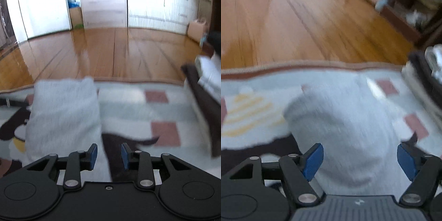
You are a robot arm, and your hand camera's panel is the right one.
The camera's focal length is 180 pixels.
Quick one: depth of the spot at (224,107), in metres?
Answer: Its depth is about 0.22 m.
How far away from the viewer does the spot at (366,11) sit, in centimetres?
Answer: 89 cm or so.
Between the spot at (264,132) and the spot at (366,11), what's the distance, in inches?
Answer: Just about 37 in.
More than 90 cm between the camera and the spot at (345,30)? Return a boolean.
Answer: False
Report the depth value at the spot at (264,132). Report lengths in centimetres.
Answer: That's 23 cm.
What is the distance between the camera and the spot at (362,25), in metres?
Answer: That's 0.68 m.
